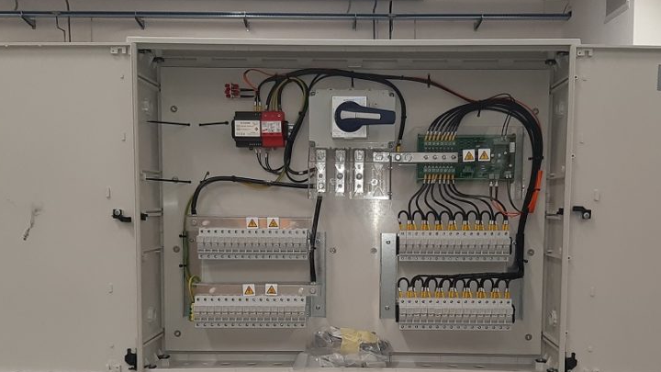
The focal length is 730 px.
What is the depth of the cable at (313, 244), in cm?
190.0
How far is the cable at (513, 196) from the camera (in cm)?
188.0
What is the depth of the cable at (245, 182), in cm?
190.0
